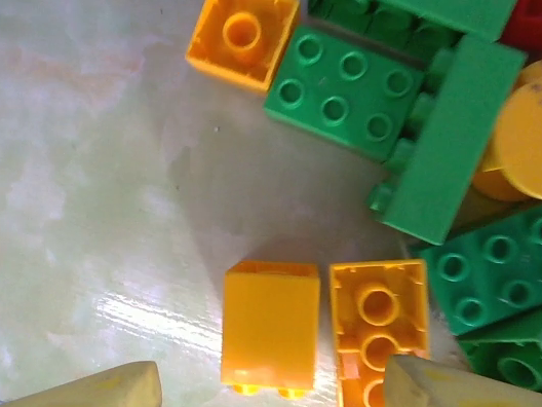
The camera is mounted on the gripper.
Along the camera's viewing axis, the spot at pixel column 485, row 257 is 134 mm out.
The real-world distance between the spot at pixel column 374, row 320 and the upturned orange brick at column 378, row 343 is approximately 10 mm.
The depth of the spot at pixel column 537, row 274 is 132 mm.
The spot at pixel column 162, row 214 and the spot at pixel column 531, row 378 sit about 149 mm from each other.
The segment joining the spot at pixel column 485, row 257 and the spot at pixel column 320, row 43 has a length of 91 mm.
